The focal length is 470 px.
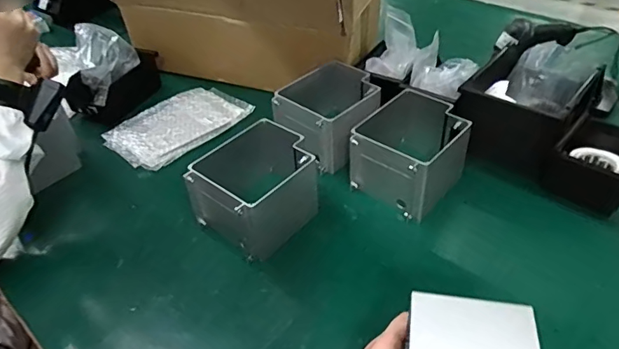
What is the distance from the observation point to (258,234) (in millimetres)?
605

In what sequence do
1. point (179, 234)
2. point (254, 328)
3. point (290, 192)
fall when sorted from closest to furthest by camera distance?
point (254, 328) → point (290, 192) → point (179, 234)

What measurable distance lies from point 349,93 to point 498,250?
39.0cm

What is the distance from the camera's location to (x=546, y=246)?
0.645 meters

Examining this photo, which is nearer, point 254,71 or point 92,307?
point 92,307

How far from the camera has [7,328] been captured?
75.7 centimetres

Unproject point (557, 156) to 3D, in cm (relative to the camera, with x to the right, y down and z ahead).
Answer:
(35.9, -2.5, 68.1)

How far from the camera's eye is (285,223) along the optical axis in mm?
631

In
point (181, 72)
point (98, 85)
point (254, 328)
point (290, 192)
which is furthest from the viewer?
point (181, 72)

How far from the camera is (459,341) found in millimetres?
391

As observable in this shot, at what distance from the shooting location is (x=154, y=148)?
79.4 centimetres

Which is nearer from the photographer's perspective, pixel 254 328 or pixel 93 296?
pixel 254 328

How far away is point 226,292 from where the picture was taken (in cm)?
59.1

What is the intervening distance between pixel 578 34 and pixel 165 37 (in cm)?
87.5

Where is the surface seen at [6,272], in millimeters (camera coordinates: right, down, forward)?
(-439, 141, 677)

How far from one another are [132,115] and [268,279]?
0.473m

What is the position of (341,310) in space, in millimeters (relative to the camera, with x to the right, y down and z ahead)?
(39, 167, 576)

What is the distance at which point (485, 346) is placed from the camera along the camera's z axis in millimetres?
386

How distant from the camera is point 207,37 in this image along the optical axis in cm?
91.9

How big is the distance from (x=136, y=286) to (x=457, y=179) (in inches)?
18.97

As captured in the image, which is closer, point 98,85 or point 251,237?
point 251,237

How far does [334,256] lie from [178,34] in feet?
1.765

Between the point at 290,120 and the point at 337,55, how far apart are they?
190 mm
